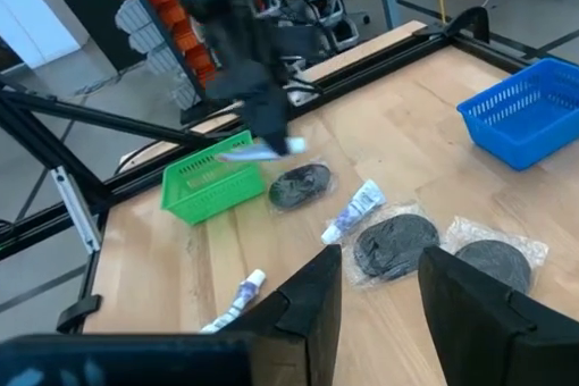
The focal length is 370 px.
left or right for the dark disc at (492,256)
Answer in a sentence. Answer: From the hand's current position, the dark disc at (492,256) is to the right.
What advance is still needed to bring the fingertips level with the dark disc at (492,256)? Answer in a sentence. Answer: The fingertips would come level with the dark disc at (492,256) after a forward move of 22.9cm.
